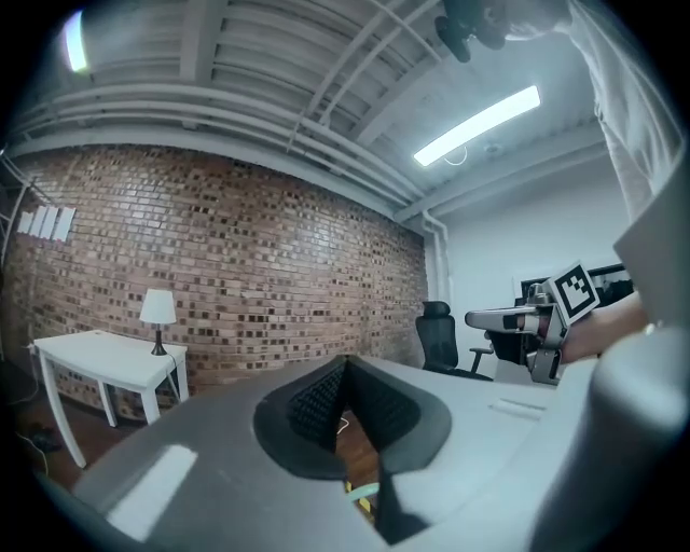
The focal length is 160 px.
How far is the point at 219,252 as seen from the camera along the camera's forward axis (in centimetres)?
103.3

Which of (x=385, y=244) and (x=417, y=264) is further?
(x=417, y=264)

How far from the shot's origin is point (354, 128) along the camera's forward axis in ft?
4.556

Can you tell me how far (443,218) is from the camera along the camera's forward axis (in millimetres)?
2361

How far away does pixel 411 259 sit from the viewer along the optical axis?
7.853 feet

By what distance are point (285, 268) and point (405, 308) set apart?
166.0cm

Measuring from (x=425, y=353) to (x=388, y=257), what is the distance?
1243 millimetres

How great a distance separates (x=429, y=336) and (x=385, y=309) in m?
0.631

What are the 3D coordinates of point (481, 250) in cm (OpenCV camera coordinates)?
(191.4, -33.4, 186.5)

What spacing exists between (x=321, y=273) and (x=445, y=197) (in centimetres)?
177.9

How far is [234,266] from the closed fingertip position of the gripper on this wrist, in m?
1.293

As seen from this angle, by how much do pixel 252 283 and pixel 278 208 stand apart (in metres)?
0.703

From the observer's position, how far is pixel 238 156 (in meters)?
1.153

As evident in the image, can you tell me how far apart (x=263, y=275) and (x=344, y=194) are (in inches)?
51.69

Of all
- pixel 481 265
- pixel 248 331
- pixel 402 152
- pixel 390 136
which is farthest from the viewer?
pixel 481 265

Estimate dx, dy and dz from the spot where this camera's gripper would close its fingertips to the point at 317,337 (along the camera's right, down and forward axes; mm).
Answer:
(-252, 515, 1268)

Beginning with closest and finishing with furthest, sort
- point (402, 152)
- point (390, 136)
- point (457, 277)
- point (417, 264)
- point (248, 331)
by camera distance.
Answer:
point (248, 331) < point (390, 136) < point (402, 152) < point (457, 277) < point (417, 264)

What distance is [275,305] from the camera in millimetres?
1222

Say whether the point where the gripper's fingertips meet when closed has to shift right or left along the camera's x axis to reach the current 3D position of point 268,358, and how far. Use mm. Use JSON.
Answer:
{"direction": "left", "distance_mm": 601}

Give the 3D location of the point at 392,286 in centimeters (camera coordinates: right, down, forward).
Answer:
(62.5, 15.4, 204.8)

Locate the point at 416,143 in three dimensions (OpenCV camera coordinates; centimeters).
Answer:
(84.4, -153.8, 150.6)

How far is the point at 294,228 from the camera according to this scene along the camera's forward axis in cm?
141.8

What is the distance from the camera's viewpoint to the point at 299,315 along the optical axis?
4.336 feet

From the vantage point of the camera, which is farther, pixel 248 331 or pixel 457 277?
pixel 457 277

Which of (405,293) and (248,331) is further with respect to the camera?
(405,293)

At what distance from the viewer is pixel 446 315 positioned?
1519 mm

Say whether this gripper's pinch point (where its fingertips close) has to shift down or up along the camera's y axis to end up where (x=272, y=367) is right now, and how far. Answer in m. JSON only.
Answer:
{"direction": "down", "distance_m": 0.682}
